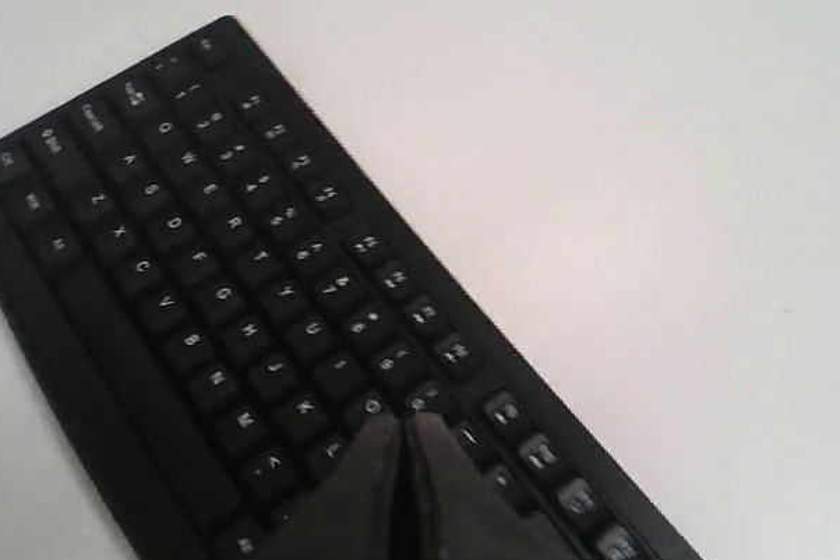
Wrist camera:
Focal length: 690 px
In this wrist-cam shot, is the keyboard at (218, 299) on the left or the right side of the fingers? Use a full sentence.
The keyboard at (218, 299) lies to the gripper's left.

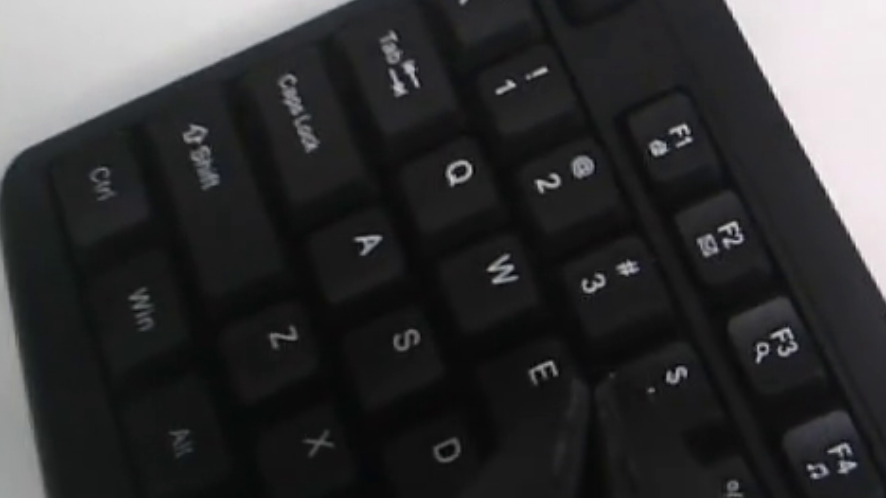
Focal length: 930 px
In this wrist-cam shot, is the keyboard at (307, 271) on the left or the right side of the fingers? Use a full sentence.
The keyboard at (307, 271) lies to the gripper's left.

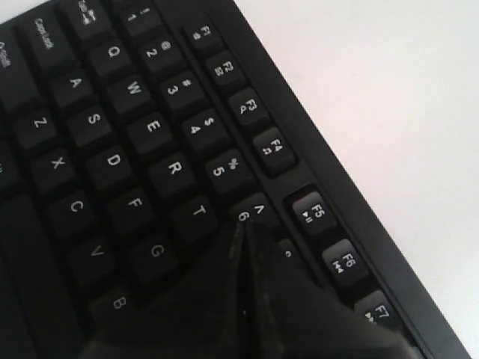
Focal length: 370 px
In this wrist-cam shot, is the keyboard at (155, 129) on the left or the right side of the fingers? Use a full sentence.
The keyboard at (155, 129) lies to the gripper's left.

